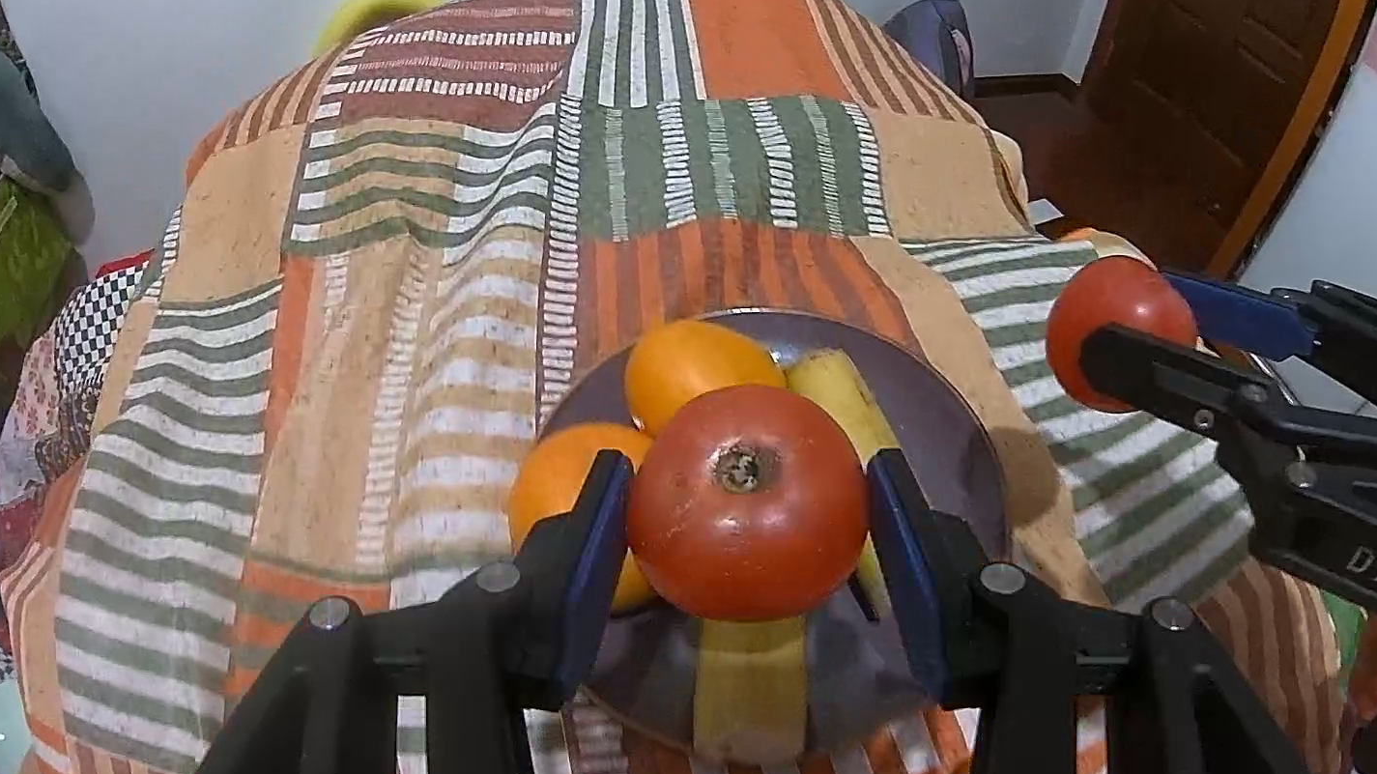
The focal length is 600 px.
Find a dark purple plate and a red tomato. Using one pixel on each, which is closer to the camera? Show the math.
Dark purple plate: at (949, 444), depth ≈ 23.5 cm
Red tomato: at (747, 500), depth ≈ 9.7 cm
Depths: 9.7 < 23.5
Answer: red tomato
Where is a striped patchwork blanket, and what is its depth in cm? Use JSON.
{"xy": [414, 308], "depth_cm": 28.5}
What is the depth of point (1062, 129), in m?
1.744
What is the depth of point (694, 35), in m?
0.452
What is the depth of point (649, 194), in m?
0.344
